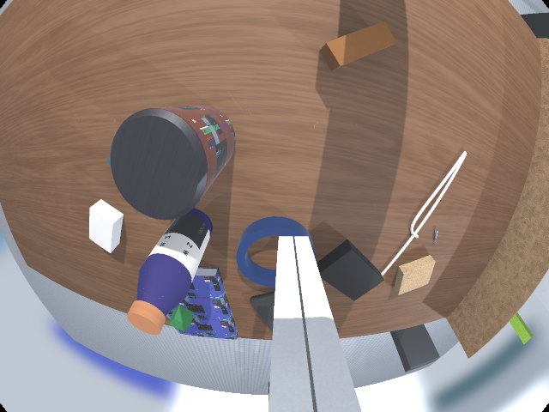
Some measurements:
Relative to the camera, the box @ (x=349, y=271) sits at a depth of 0.27 metres.
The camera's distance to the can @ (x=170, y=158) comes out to 0.11 metres.
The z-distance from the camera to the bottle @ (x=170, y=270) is 0.15 metres.
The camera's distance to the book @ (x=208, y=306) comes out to 0.30 metres.
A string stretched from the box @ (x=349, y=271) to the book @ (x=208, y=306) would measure 0.23 metres.
